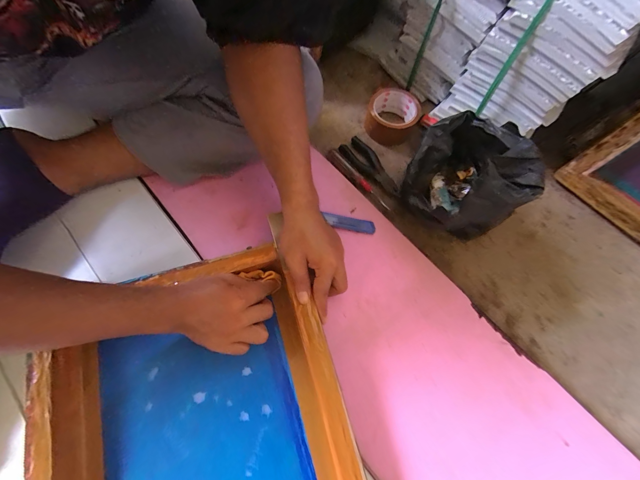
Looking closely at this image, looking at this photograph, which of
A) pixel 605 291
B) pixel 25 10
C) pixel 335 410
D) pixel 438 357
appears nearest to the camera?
pixel 25 10

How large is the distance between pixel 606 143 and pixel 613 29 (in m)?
0.185

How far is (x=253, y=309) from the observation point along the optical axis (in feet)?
1.177

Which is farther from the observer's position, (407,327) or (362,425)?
(407,327)

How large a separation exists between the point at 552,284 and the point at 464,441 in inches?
11.41

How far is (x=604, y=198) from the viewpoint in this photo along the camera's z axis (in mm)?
462

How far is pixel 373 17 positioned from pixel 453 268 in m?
0.518

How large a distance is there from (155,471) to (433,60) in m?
0.762

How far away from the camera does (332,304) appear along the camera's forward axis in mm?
415

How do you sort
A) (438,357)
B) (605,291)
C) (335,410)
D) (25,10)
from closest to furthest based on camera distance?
(25,10) → (335,410) → (438,357) → (605,291)

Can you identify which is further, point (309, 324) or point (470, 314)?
point (470, 314)

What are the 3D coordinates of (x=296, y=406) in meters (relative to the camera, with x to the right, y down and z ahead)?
(-0.032, 0.227, 0.369)

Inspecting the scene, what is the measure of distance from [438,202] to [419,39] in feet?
1.054

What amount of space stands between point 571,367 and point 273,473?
45.4cm

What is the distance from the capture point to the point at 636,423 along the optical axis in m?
0.384

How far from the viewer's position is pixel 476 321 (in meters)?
0.408

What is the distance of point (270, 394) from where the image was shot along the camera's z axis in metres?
0.372

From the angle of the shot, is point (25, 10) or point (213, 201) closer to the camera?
point (25, 10)

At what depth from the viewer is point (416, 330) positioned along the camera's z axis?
41.0 centimetres

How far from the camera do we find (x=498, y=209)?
1.109 feet

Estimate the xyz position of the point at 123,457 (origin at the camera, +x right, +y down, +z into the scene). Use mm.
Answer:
(-248, 275, 340)

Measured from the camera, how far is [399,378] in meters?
0.389

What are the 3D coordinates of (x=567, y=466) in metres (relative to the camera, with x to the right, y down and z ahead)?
(0.321, 0.294, 0.349)
